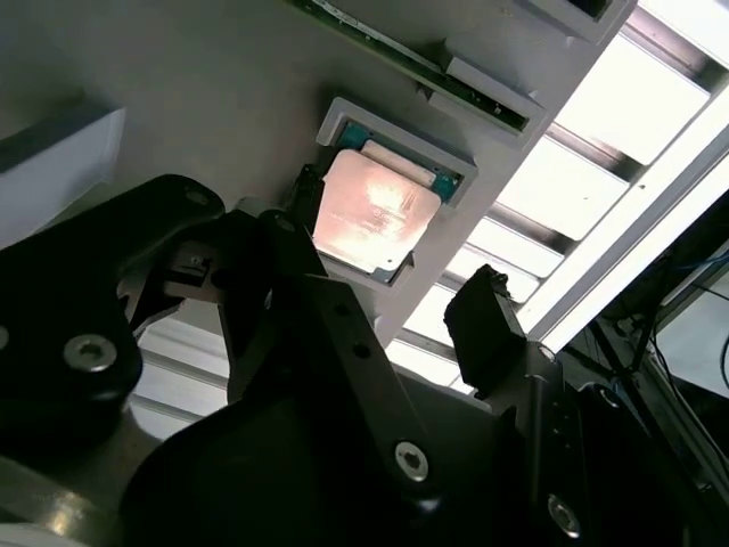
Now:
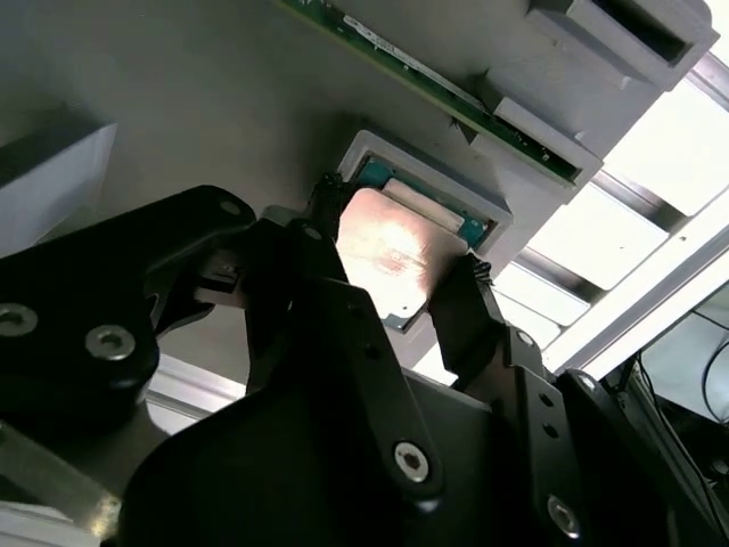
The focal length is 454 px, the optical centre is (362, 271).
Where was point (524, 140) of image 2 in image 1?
[477, 97]
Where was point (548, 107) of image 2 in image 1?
[502, 69]
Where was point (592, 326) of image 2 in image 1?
[569, 276]
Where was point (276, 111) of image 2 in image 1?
[263, 87]
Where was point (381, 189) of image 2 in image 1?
[359, 150]
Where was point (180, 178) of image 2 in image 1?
[184, 153]
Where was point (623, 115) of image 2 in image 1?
[571, 72]
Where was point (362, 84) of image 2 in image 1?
[337, 58]
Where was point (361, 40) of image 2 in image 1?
[328, 16]
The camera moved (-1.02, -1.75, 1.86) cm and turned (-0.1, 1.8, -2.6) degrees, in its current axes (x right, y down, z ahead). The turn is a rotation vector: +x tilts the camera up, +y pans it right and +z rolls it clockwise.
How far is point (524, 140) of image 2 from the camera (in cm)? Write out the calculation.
Match in image 1: (477, 97)
Lens distortion: small
Without the rotation = (477, 97) rotated by (0.1, -1.8, 2.6) degrees = (470, 102)
Shift in x = 470 - 524 = -54 px
Pixels from centre = 470 - 362 = 108 px
Depth = (focal length * move right - pixels from centre * move ahead) / shift = (454 * (-1.02) - 108 * 1.86) / (-54) = (-463.08 - 200.88) / (-54) = -663.96 / (-54) = 12.3 cm
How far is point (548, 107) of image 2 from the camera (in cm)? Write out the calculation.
Match in image 1: (502, 69)
Lens distortion: small
Without the rotation = (502, 69) rotated by (0.1, -1.8, 2.6) degrees = (496, 76)
Shift in x = 496 - 548 = -52 px
Pixels from centre = 496 - 362 = 134 px
Depth = (focal length * move right - pixels from centre * move ahead) / shift = (454 * (-1.02) - 134 * 1.86) / (-52) = (-463.08 - 249.24) / (-52) = -712.32 / (-52) = 13.7 cm
